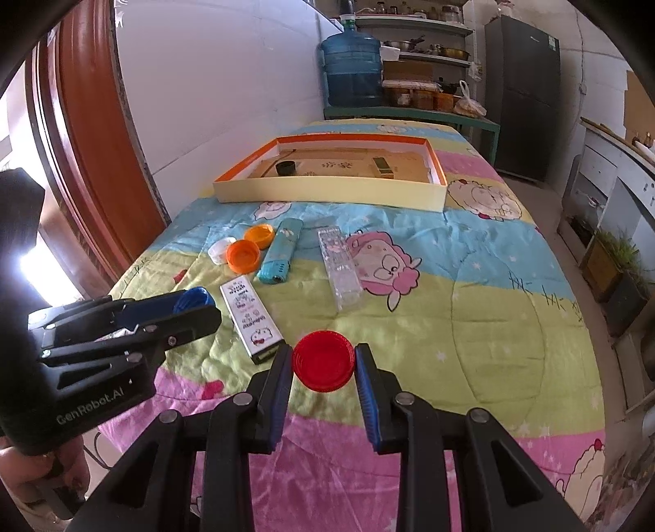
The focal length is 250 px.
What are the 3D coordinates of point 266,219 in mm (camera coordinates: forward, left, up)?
(274, 66, 75)

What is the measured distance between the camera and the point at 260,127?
19.85 inches

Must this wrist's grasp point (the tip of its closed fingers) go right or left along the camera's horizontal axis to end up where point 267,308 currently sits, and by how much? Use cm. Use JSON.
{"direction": "left", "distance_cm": 4.4}

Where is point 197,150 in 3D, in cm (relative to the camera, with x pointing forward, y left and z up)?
(33.7, 21.4, 22.8)

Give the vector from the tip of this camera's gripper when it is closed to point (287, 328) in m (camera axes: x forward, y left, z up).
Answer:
(0.042, 0.027, 0.007)

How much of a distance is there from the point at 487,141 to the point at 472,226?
2334 mm

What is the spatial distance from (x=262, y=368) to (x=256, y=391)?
7.1 cm

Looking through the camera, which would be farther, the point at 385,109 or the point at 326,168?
the point at 385,109

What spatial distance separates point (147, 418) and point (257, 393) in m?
0.119

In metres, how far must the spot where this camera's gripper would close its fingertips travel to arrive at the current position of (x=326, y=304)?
0.059

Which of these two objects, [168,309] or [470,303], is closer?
[168,309]

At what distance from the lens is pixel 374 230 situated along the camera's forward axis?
238 mm

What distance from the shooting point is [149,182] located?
10.47 inches

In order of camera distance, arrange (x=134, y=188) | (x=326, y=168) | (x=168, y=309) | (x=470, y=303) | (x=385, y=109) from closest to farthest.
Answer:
(x=168, y=309), (x=470, y=303), (x=134, y=188), (x=326, y=168), (x=385, y=109)

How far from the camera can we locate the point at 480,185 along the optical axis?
0.310 meters

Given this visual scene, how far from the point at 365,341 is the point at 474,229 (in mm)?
180

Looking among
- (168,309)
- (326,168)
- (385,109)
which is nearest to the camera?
(168,309)

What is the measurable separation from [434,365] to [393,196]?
19.1 cm

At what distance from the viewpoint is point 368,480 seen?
99 mm

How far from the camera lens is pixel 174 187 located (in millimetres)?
313

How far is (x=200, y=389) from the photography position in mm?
143

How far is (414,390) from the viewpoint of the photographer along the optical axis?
13.1 cm

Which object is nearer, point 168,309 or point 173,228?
point 168,309

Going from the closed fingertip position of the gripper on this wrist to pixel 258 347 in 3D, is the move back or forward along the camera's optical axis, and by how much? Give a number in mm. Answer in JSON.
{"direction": "forward", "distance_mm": 22}

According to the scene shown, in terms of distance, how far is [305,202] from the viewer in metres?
0.287

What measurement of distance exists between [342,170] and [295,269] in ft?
0.707

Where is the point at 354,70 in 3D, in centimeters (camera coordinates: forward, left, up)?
(80.8, -13.1, 96.2)
